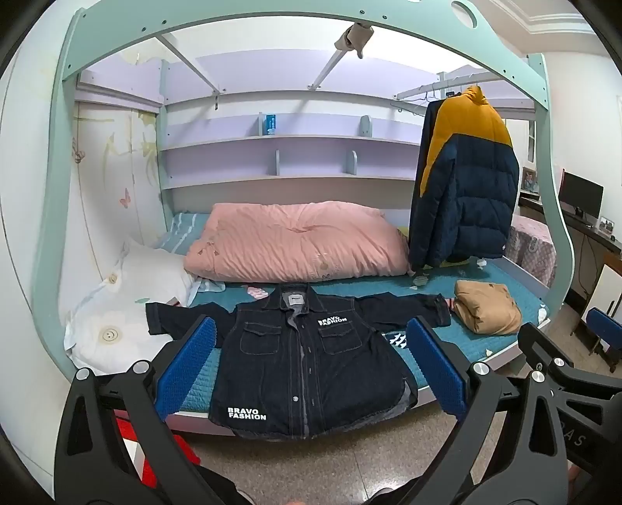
Identify whichever of the bed at [486, 342] and the point at [180, 85] lies farther from the camera.
the point at [180, 85]
Can you measure the point at [427, 230] to the point at [187, 235]?
122.5 centimeters
The point at [187, 235] is it farther from camera than the point at [427, 230]?
yes
The point at [492, 199] or the dark denim jacket at [303, 357], farther from camera?
the point at [492, 199]
